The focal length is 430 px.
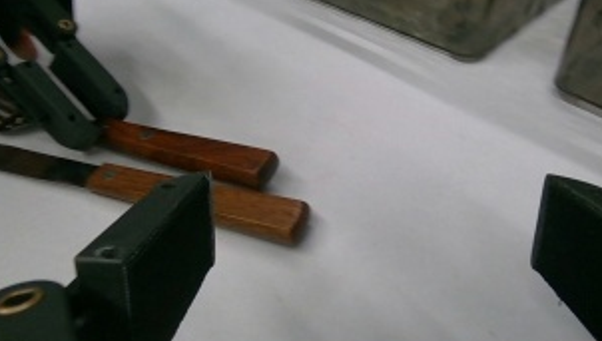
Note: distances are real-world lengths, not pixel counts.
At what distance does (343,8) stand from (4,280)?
219mm

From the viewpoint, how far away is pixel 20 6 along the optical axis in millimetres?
201

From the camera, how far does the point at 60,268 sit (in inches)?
6.66

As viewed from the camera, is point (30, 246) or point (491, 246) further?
point (30, 246)

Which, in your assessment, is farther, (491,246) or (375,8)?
(375,8)

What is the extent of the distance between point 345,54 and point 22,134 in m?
0.17

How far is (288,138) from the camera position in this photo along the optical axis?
197 millimetres

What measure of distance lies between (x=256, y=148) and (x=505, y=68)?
127mm

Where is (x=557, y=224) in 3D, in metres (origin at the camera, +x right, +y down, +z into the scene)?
(0.054, 0.011, 0.087)

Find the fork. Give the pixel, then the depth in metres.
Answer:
(192, 152), 0.184 metres

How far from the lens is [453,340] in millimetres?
125

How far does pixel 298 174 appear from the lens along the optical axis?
0.18 metres

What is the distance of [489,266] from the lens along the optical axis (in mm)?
138

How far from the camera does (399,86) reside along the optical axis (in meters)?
0.21

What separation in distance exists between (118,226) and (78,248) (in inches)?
4.68

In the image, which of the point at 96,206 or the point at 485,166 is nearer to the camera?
the point at 485,166

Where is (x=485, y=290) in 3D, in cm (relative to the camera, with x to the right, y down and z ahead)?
(5.8, 3.8, 13.3)

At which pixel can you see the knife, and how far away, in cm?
[258, 214], 15.7 cm

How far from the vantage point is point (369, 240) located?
0.502 ft
